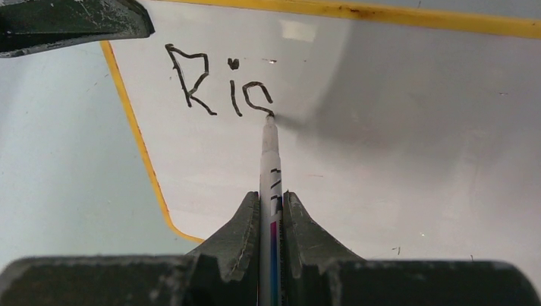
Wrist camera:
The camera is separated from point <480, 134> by 158 mm.
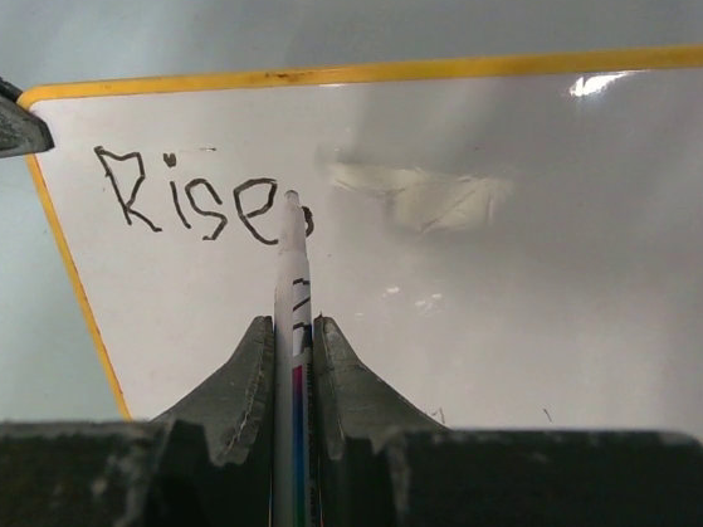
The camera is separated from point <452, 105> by 182 mm.
